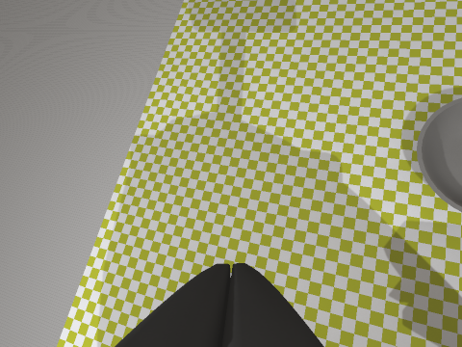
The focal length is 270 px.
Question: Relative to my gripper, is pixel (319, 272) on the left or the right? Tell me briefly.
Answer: Measured against the claw, pixel (319, 272) lies right.

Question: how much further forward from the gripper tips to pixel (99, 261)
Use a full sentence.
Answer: The approach depth from the fingertips to pixel (99, 261) is about 101 mm.

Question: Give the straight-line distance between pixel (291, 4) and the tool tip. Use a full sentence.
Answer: The gap from the gripper tips to pixel (291, 4) is around 275 mm.

